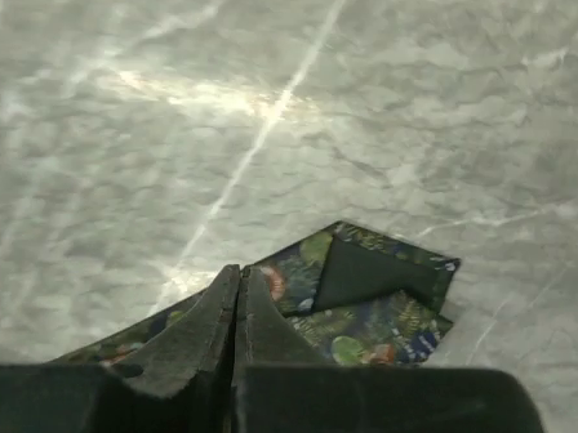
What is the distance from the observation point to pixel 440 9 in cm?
23.3

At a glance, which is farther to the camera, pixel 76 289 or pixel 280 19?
pixel 76 289

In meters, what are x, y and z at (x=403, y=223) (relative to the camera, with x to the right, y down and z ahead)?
(0.054, 0.003, 0.246)

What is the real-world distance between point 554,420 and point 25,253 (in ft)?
0.977

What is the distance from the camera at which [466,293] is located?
241mm

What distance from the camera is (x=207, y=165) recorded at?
266 millimetres

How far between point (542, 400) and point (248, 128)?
0.622ft

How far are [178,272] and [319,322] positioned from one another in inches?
3.26

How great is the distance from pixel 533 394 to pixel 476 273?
6.1 centimetres

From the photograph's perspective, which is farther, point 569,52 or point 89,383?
point 569,52

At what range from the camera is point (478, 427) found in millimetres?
32

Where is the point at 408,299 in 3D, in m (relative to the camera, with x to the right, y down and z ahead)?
(0.055, 0.038, 0.239)

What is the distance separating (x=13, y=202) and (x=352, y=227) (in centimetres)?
20.6

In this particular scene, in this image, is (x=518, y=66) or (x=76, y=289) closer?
(x=518, y=66)

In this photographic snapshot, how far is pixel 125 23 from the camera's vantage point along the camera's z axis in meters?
0.271

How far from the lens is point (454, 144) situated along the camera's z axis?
0.237 metres

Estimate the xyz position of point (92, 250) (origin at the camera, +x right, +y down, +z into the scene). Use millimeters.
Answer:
(-114, 20, 288)

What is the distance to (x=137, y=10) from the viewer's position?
0.879 ft

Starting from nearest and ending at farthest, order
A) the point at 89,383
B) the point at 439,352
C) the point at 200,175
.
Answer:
the point at 89,383 → the point at 439,352 → the point at 200,175

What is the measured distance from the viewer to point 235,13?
0.256m

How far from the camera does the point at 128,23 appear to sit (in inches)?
10.63

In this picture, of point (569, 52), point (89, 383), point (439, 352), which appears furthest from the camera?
point (439, 352)

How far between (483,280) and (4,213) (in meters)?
0.274
